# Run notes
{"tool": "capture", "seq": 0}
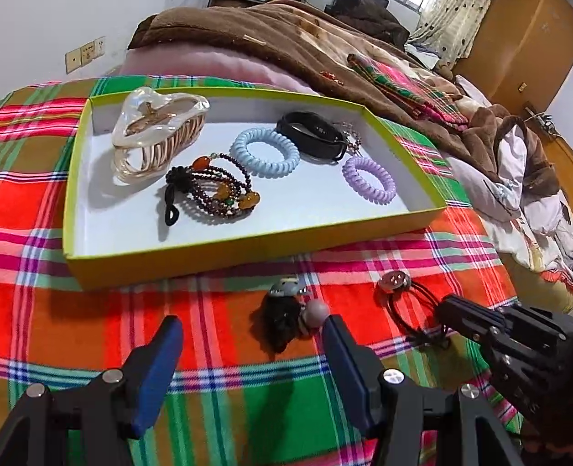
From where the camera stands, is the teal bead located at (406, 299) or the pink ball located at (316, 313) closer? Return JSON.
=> {"answer": "pink ball"}
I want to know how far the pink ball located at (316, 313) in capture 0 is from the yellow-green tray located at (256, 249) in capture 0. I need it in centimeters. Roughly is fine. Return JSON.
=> {"answer_cm": 5}
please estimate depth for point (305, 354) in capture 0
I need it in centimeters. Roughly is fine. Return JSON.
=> {"answer_cm": 14}
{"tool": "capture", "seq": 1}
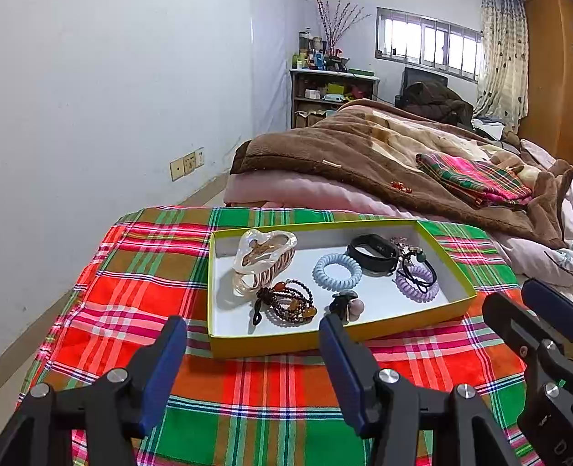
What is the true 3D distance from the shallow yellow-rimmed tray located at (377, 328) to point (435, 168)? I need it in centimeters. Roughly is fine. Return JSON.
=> {"answer_cm": 67}
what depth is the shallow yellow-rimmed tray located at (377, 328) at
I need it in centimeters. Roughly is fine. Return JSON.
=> {"answer_cm": 23}
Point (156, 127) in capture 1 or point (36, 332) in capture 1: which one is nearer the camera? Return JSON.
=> {"answer": "point (36, 332) in capture 1"}
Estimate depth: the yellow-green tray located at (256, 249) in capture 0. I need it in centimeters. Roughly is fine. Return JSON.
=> {"answer_cm": 14}
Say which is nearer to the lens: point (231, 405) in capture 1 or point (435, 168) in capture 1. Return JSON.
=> {"answer": "point (231, 405) in capture 1"}
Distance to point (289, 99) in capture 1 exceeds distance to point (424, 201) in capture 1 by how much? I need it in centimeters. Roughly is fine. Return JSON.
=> {"answer_cm": 169}
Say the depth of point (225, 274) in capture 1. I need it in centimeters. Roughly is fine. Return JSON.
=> {"answer_cm": 31}
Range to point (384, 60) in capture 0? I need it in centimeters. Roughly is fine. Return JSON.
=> {"answer_cm": 89}
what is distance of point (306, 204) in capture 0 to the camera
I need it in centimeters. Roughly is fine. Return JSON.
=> {"answer_cm": 20}
